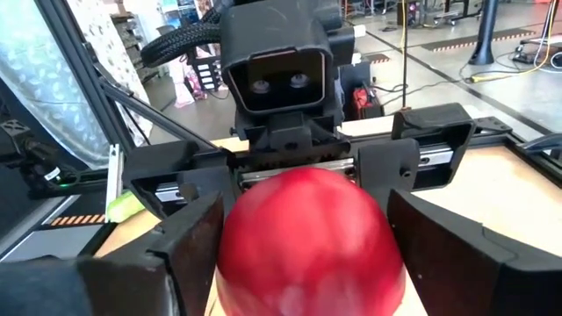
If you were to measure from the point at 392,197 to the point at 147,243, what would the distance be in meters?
0.078

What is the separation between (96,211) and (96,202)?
4.0 centimetres

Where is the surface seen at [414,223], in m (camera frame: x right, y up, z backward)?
(0.040, -0.020, -0.086)

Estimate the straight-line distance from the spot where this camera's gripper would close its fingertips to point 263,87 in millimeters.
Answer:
61

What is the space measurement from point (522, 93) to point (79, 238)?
3194mm

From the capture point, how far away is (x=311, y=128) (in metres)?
0.156

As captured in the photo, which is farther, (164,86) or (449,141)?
(164,86)

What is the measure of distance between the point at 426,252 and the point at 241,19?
112 millimetres

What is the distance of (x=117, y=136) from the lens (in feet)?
1.838

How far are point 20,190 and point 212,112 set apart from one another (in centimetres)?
283.7

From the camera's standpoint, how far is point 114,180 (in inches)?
21.78

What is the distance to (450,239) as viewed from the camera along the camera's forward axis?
0.236ft

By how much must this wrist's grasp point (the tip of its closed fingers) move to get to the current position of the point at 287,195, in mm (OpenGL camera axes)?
(-8, 7, 19)

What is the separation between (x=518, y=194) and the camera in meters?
0.399

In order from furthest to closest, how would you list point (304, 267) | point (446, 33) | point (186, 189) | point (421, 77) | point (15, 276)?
point (446, 33)
point (421, 77)
point (186, 189)
point (304, 267)
point (15, 276)

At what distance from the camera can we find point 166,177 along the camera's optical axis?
0.523ft

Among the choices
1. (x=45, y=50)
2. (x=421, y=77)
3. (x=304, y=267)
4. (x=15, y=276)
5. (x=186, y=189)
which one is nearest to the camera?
(x=15, y=276)

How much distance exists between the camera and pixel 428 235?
0.079m

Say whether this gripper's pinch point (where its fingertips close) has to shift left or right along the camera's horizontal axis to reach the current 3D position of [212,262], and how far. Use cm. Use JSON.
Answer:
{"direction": "left", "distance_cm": 3.2}

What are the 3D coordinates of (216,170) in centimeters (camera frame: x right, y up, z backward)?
(-3.1, -0.6, -13.9)

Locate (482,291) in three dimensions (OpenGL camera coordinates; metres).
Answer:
(0.044, -0.029, -0.062)

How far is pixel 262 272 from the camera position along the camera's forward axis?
3.20 inches

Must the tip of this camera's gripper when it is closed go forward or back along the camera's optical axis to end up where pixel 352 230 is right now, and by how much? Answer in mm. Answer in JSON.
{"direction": "back", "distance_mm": 26}

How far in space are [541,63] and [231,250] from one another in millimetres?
3853

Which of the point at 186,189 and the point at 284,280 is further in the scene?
the point at 186,189

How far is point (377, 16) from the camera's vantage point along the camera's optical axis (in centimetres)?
509.9

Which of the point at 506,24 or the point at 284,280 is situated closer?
the point at 284,280
